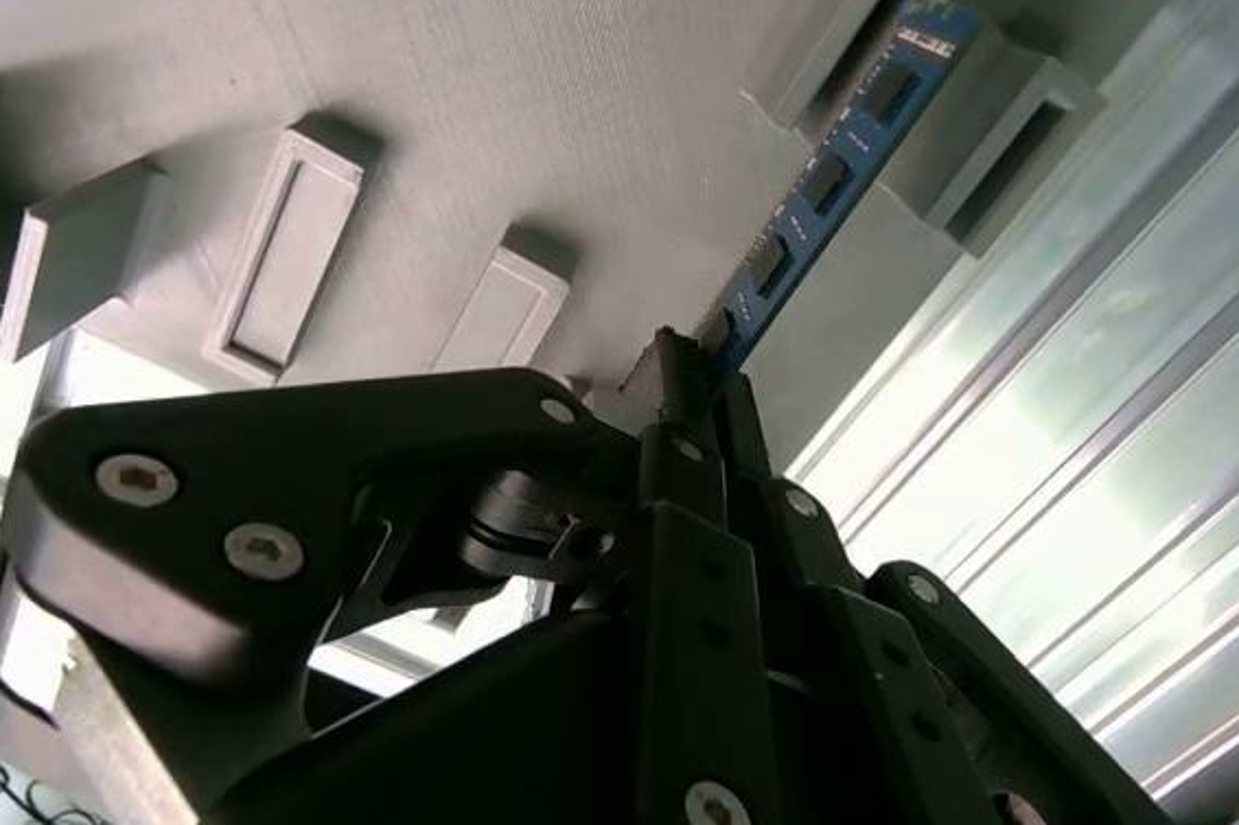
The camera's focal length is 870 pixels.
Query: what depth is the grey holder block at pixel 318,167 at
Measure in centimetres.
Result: Somewhere near 17.3 centimetres.
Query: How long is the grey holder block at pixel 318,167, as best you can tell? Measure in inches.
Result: It's about 2.4 inches long.
